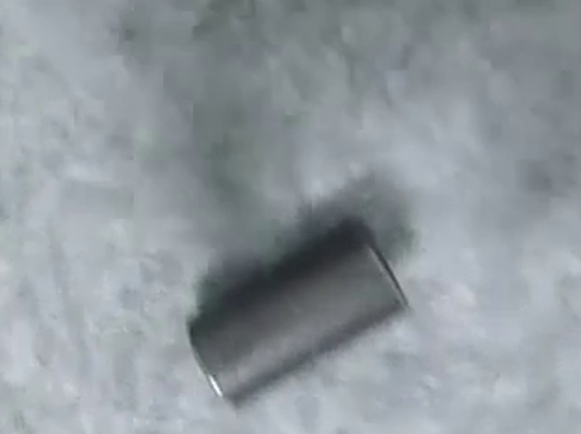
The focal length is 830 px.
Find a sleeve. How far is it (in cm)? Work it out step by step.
Pixel: (294, 310)
Opposite edges: (195, 355), (382, 250)
Apparent size = √((382 - 195)² + (355 - 250)²) = 214 px
Actual size ≈ 3.5 cm
Distance = focal length · actual size / apparent size = 830 · 3.5 / 214 = 13.6 cm
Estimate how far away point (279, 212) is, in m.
0.140
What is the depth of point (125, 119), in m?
0.129
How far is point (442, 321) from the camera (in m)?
0.158
